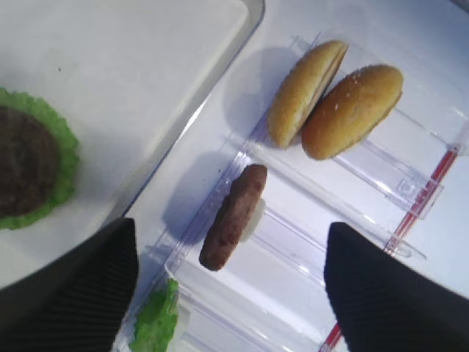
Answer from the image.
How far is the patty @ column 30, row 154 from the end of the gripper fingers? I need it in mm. The patty @ column 30, row 154 is located 229 millimeters from the end effector's fingertips.
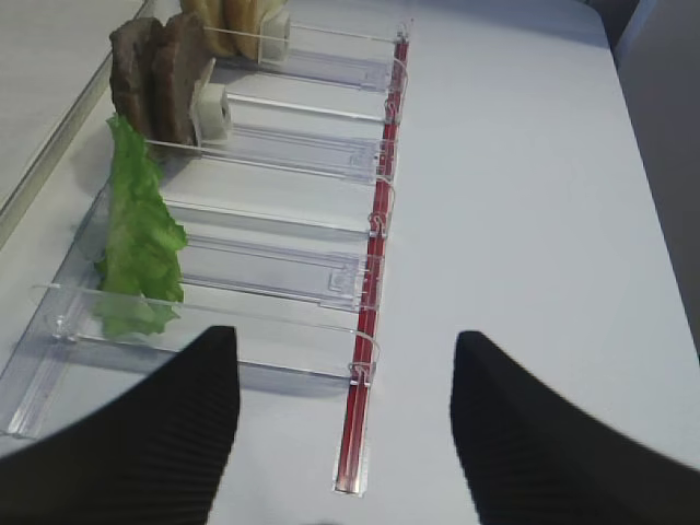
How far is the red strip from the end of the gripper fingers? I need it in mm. The red strip is located 181 millimeters from the end effector's fingertips.
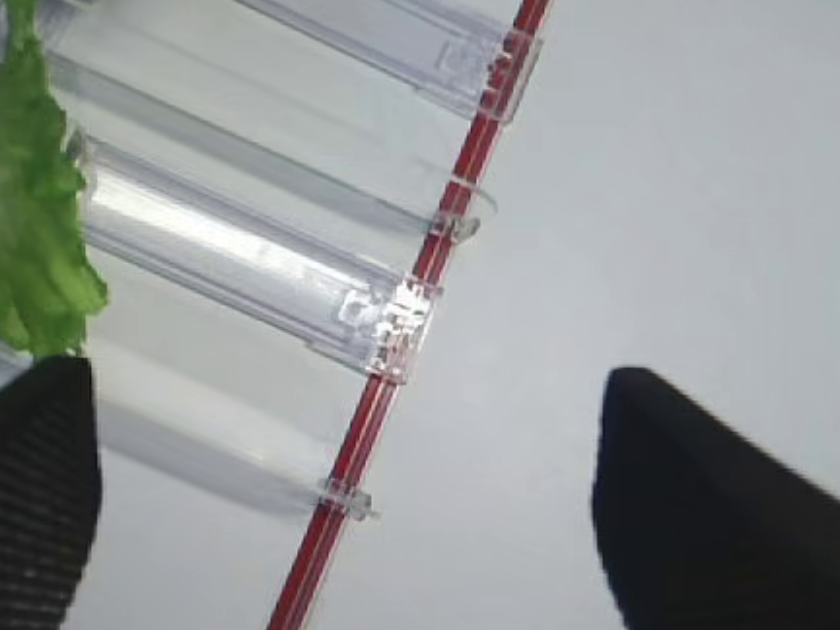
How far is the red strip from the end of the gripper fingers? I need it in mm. The red strip is located 217 millimeters from the end effector's fingertips.
